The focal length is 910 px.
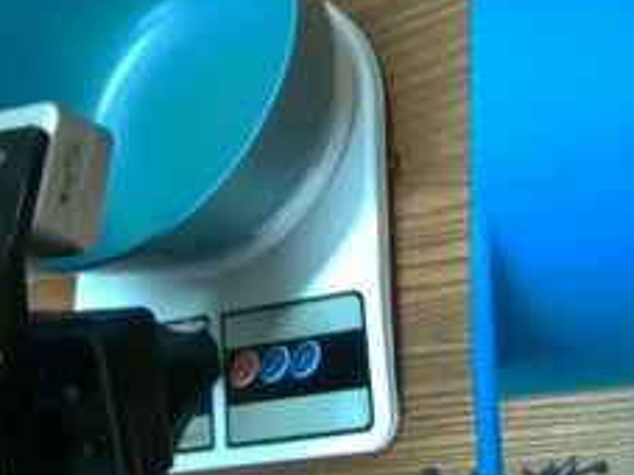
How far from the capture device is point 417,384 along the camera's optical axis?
14.65 inches

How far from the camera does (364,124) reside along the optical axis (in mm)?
390

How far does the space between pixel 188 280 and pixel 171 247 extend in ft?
0.259

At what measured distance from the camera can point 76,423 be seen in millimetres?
270

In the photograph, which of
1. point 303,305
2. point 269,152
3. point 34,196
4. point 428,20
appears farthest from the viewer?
point 428,20

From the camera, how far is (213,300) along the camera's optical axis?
406mm

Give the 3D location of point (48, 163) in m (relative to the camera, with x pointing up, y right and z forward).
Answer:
(0.022, -0.074, 0.280)

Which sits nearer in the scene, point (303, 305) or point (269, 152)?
point (269, 152)

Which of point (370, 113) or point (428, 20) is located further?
point (428, 20)

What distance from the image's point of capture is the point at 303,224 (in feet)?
1.283

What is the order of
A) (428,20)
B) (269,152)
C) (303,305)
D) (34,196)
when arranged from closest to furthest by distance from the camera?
(34,196)
(269,152)
(303,305)
(428,20)

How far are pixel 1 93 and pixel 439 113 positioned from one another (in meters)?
0.184

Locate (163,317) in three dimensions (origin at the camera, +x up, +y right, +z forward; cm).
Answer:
(-3.4, -6.3, 41.8)

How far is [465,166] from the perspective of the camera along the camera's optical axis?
0.387m

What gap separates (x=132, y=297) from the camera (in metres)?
0.428

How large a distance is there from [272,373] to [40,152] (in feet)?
0.480

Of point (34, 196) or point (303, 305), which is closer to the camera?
point (34, 196)

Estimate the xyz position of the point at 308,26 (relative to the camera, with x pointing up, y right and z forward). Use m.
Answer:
(0.075, -0.002, 0.329)

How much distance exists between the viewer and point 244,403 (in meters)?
0.391

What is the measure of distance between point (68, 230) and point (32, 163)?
0.92 inches

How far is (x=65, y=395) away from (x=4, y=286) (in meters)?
0.034

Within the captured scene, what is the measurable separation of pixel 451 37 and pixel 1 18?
189mm

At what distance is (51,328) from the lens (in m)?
0.276
